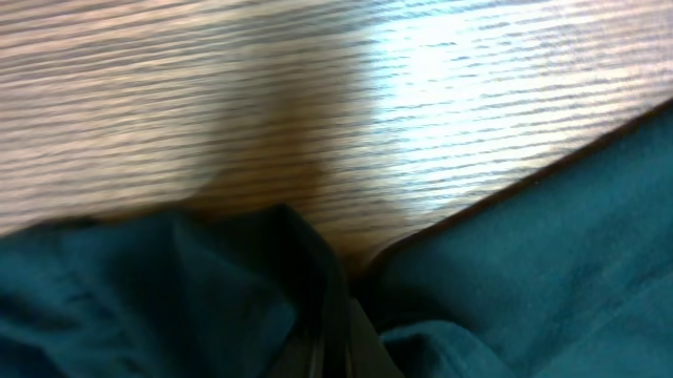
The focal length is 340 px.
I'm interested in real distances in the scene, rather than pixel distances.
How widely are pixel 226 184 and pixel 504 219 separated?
0.116 m

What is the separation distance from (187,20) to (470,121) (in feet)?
0.369

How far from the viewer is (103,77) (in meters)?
0.131

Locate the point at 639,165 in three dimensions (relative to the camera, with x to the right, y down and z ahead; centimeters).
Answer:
(11.7, -0.9, 13.1)

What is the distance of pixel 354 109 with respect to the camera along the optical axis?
0.132m

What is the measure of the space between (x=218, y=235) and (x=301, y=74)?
0.250 feet

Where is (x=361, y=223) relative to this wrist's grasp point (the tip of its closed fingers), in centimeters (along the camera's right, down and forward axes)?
(1.1, -1.9, 5.1)

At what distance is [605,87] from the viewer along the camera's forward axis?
0.127 metres

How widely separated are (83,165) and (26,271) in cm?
5.9

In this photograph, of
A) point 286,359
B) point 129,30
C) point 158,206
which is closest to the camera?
point 286,359

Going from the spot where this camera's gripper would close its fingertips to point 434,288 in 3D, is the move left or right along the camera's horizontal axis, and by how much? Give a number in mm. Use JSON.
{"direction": "right", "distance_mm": 44}

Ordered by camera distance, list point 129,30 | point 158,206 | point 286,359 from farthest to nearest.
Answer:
1. point 158,206
2. point 129,30
3. point 286,359

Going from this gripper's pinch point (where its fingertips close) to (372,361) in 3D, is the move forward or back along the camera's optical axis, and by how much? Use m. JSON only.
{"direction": "back", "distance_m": 0.036}

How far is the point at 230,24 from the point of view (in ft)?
0.407

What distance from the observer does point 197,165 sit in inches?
5.52

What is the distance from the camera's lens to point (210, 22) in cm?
12.4

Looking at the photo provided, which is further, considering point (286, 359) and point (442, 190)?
point (442, 190)

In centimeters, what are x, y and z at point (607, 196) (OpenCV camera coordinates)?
(10.7, 0.3, 13.5)

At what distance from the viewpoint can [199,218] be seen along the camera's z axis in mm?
147

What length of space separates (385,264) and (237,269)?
0.065 meters

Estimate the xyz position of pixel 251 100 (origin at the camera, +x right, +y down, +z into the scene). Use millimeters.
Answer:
(-33, -35, 132)

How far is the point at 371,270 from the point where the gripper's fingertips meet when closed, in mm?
59

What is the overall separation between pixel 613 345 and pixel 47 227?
26.3 cm

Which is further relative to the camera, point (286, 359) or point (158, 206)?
point (158, 206)

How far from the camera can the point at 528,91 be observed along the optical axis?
0.422 ft

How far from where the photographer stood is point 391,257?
0.492 ft
